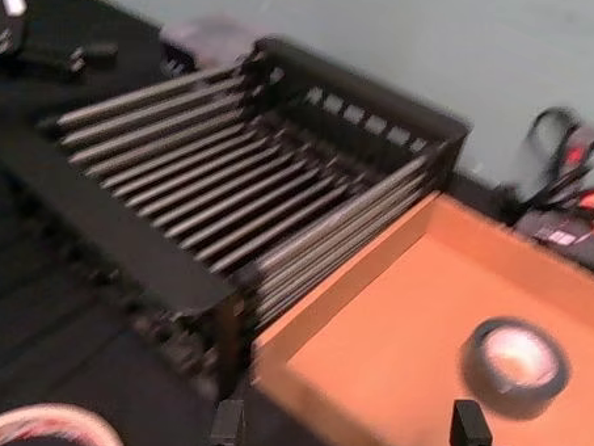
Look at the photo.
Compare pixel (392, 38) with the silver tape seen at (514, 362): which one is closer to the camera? the silver tape seen at (514, 362)
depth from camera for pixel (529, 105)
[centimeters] 43.2 centimeters
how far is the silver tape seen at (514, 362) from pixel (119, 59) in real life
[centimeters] 55.0 centimeters
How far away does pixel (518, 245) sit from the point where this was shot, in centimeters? 36.5 centimeters
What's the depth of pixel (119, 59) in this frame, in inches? 25.1 inches
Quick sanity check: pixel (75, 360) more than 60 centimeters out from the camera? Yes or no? no
